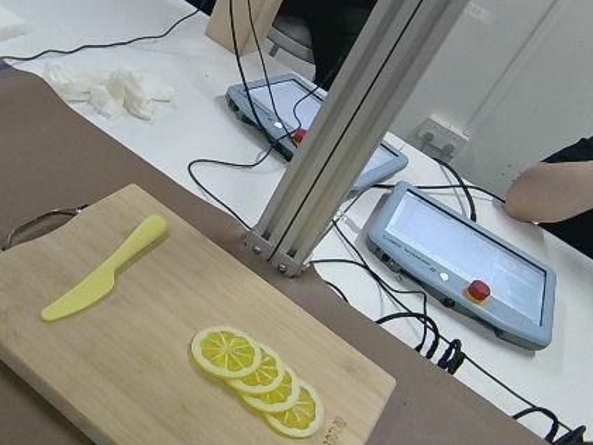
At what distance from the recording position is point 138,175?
27.86 inches

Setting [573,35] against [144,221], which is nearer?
[144,221]

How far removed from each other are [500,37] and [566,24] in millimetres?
211

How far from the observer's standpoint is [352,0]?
5.154 feet

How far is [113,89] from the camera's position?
38.47 inches

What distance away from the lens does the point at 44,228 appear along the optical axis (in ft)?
1.920

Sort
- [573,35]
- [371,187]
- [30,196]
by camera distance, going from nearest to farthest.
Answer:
1. [30,196]
2. [371,187]
3. [573,35]

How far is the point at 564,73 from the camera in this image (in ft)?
7.583

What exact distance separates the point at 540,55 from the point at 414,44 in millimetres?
1976

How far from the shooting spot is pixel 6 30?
98.5 cm

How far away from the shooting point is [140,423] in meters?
0.468

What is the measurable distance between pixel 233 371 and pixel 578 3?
211.7cm

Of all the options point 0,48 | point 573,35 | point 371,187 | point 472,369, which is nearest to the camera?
point 472,369

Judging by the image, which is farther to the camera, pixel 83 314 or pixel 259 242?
pixel 259 242

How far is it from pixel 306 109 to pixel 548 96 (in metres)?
1.481

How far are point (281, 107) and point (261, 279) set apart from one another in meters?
0.571

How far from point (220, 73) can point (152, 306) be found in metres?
0.750

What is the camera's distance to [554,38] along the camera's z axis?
227.7 cm

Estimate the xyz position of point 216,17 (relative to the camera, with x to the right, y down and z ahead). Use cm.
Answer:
(-16.1, -41.1, 129.1)

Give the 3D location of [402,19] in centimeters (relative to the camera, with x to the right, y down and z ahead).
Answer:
(8.5, -16.5, 53.2)

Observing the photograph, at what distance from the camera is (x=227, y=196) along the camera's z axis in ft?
3.064

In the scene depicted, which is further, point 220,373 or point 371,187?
point 371,187

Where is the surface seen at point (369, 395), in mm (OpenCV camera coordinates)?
(65, 154, 589)
